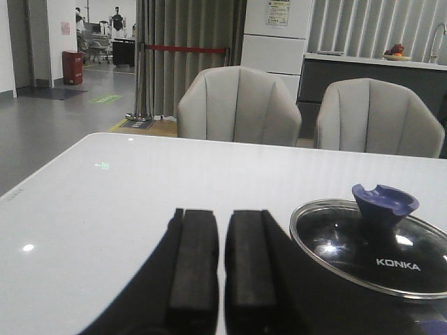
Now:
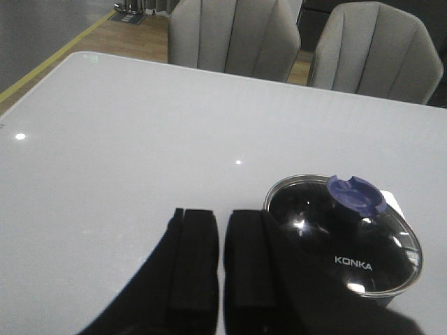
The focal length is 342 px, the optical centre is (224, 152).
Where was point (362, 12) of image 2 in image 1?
[355, 87]
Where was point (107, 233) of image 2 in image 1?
[123, 277]
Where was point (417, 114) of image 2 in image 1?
[429, 164]
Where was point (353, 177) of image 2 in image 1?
[378, 186]
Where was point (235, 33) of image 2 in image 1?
[239, 115]
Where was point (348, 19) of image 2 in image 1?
[342, 94]
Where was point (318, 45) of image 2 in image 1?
[319, 118]
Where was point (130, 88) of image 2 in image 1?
[143, 157]
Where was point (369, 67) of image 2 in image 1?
[371, 135]
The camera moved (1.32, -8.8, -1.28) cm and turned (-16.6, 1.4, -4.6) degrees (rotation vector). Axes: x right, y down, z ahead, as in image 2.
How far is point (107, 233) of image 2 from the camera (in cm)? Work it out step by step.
Match in image 1: (123, 277)
Lens distortion: small
Corrected for the turn = (123, 277) rotated by (16.6, -1.4, 4.6) degrees = (114, 165)
Disparity in y = 165 - 233 = -68 px
Pixels from centre = 165 - 152 = 13 px
Depth = (focal length · move down - pixels from centre · move ahead) / disparity = (342 · (-8.8) - 13 · (-1.28)) / (-68) = (-3009.6 - (-16.64)) / (-68) = -2992.96 / (-68) = 44.0 cm
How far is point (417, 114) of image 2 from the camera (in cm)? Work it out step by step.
Match in image 1: (429, 164)
Lens distortion: small
Corrected for the turn = (429, 164) rotated by (16.6, -1.4, 4.6) degrees = (425, 80)
Disparity in y = 80 - 114 = -34 px
Pixels from centre = 80 - 152 = -72 px
Depth = (focal length · move down - pixels from centre · move ahead) / disparity = (342 · (-8.8) - (-72) · (-1.28)) / (-34) = (-3009.6 - 92.16) / (-34) = -3101.76 / (-34) = 91.2 cm
